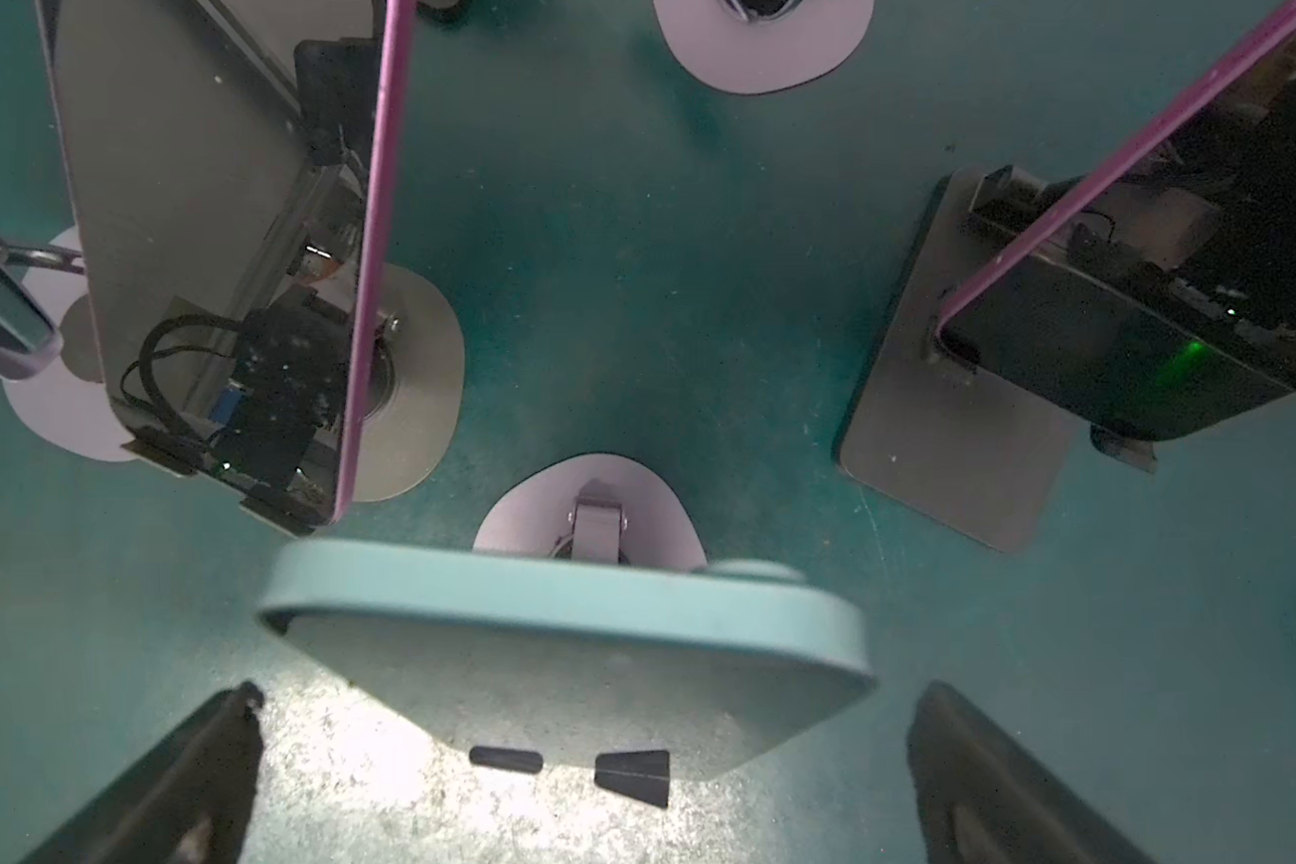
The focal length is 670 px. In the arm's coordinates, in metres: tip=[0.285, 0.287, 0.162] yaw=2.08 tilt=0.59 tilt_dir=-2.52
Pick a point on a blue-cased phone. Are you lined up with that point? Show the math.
Blue-cased phone: pixel (567, 626)
Spot straight below the gripper: (579, 717)
Gap right in the picture ≈ 0.002 m
Gap up in the picture ≈ 0.020 m
Picture right, in the arm's axes = (cos(yaw), sin(yaw)) = (cos(2.08), sin(2.08)) = (-0.487, 0.873)
Picture up, in the arm's axes = (-sin(yaw), cos(yaw)) = (-0.873, -0.487)
Move = gap right · picture right + gap up · picture up = 0.002 · (-0.487, 0.873) + 0.020 · (-0.873, -0.487) = (-0.018, -0.008) m
Target = tip + move = (0.285, 0.287) + (-0.018, -0.008) = (0.267, 0.279) m
Length of the move = √((-0.018)² + (-0.008)²) = 0.01970 m
Lined up (within 0.02 m)? 0.01970 < 0.02, so yes
